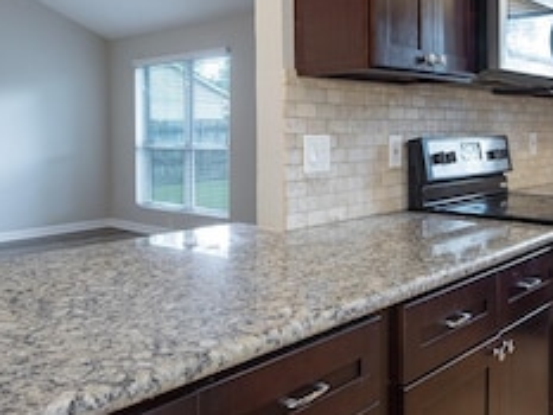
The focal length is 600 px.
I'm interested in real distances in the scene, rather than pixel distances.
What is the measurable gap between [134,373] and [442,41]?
5.02 ft

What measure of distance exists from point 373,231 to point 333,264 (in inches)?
18.1

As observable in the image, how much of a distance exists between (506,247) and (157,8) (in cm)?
577

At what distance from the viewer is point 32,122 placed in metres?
7.59

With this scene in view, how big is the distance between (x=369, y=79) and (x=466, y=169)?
71 centimetres

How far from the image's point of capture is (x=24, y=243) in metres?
7.32

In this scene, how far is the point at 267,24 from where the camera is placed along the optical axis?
1.97 meters

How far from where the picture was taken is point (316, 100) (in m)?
2.00

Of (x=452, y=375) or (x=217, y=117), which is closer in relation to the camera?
(x=452, y=375)

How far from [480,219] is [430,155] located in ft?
1.18

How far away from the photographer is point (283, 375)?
1.09 m

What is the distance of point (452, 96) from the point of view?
2583 millimetres

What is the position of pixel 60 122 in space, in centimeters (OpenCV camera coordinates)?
(-262, -112, 783)

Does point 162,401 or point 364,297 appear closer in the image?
point 162,401

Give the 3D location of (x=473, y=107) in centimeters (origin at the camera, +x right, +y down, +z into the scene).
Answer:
(95, -48, 272)

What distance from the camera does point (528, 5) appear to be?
2.18 metres

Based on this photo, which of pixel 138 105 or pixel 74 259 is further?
pixel 138 105

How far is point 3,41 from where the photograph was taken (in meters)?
7.25

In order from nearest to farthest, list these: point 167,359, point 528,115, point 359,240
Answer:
point 167,359 < point 359,240 < point 528,115

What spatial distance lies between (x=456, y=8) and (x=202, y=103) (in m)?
5.24

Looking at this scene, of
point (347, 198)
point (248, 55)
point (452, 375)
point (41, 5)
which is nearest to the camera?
point (452, 375)

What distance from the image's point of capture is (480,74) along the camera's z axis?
6.99 feet

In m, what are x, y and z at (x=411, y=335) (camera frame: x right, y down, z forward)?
(0.31, 0.28, 1.36)
